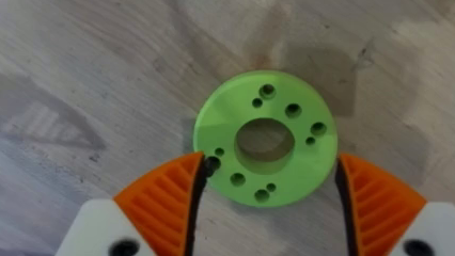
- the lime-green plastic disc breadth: 7.4 cm.
